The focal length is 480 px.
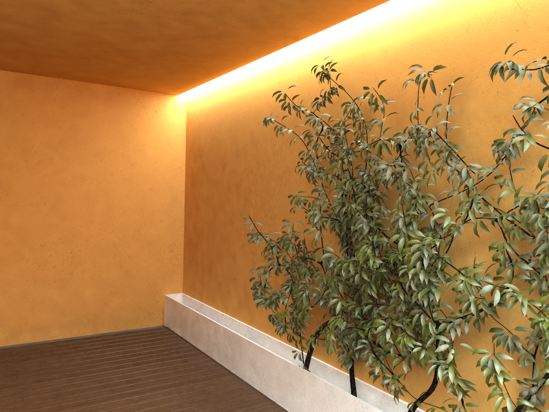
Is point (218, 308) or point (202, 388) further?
point (218, 308)

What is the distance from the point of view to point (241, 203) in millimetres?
4984

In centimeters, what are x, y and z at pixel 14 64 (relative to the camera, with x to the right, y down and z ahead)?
(-266, -145, 486)

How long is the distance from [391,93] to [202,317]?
126 inches

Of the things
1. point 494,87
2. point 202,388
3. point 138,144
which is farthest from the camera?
point 138,144

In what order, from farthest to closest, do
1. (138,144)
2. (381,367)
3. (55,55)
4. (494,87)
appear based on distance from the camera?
1. (138,144)
2. (55,55)
3. (381,367)
4. (494,87)

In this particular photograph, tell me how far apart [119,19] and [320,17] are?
58.6 inches

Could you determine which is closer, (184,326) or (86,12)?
(86,12)

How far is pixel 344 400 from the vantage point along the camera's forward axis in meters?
3.22

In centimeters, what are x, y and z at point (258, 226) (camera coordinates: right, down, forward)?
(-16, 20, 468)

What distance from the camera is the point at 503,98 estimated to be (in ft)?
8.36

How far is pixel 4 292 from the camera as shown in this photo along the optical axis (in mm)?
5202

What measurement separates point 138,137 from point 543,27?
15.4 feet

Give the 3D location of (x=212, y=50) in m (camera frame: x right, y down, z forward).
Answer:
(-0.56, -1.38, 4.24)

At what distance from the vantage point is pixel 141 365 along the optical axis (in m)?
4.70

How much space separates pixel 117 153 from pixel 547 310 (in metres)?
4.96

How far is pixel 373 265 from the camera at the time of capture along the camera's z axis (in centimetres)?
284

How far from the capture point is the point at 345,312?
134 inches

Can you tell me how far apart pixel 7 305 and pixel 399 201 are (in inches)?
183

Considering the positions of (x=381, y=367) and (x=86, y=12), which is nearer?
(x=381, y=367)

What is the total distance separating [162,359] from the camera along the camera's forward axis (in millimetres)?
4882

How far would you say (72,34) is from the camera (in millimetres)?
3900

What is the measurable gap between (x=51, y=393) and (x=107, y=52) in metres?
3.03
